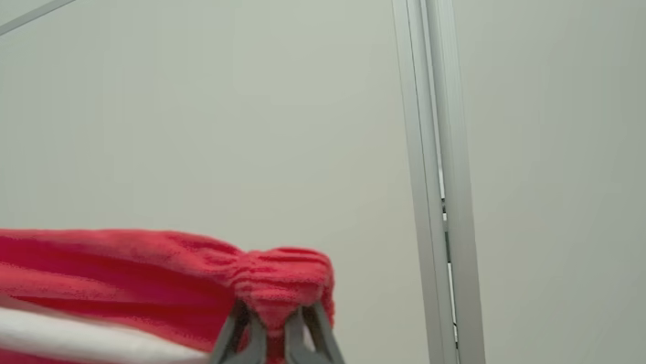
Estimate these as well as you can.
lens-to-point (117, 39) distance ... 82.5 cm.
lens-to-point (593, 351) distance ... 56.1 cm.
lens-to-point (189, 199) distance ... 74.4 cm.
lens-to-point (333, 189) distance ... 67.6 cm.
